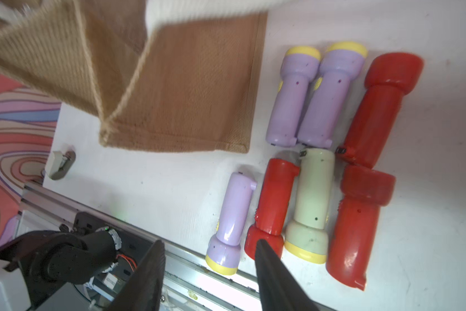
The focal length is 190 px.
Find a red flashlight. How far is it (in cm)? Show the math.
Position in the image: (368, 185)
Edges: (339, 281), (371, 170)
Span in pixels = sqrt((371 - 339)**2 + (281 - 170)**2) = 116 px
Actual span ~ 11.9 cm
Depth = focal length * actual span / span in pixels = 190 * 11.9 / 116 = 19.5 cm
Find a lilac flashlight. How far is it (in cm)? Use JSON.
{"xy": [222, 256], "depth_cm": 24.5}
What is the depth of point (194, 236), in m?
0.30
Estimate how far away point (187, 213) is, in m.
0.31
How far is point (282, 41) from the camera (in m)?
0.30
